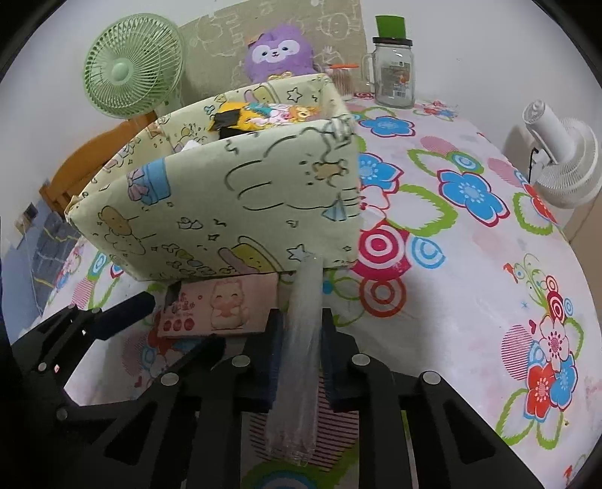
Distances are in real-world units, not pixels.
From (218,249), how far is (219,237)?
0.038 feet

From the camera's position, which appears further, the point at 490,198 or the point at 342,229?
the point at 490,198

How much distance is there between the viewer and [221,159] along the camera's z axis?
0.08m

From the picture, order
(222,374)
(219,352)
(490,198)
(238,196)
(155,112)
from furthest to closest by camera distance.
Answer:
(155,112) > (490,198) > (219,352) > (238,196) > (222,374)

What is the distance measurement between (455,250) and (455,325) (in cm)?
5.8

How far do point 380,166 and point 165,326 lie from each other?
24.1cm

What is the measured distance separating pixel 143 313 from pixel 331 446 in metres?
0.15

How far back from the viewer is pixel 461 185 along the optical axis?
181 millimetres

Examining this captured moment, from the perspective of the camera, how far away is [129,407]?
47 mm

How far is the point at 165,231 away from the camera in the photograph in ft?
0.38

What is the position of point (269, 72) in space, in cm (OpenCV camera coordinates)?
(-5.2, -33.0, 31.3)

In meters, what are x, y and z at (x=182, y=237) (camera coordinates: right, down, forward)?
(-0.067, -0.011, 0.120)

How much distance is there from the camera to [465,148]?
0.22 meters

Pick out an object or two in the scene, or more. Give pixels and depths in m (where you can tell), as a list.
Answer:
- pack (222, 305): 0.139 m
- white fan (556, 158)
- green lid (391, 27)

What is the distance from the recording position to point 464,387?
0.289 ft

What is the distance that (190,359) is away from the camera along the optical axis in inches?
3.76

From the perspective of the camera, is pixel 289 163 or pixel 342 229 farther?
pixel 342 229

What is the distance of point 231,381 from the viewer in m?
0.07
